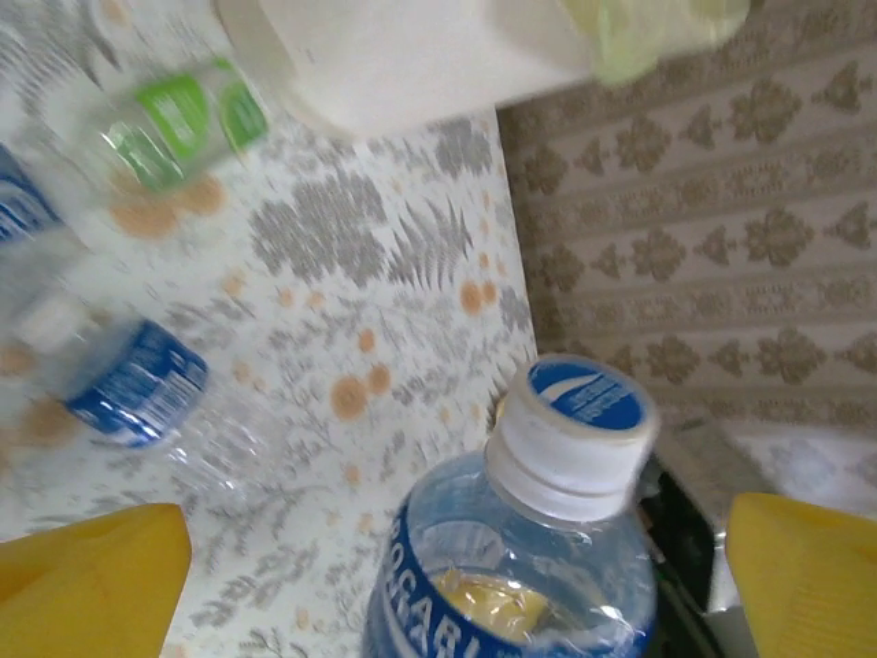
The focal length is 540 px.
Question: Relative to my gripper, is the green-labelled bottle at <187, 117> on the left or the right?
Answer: left

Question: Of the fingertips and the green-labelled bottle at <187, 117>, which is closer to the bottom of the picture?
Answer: the fingertips

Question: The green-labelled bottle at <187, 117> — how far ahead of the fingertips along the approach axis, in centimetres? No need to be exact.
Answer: 26 cm

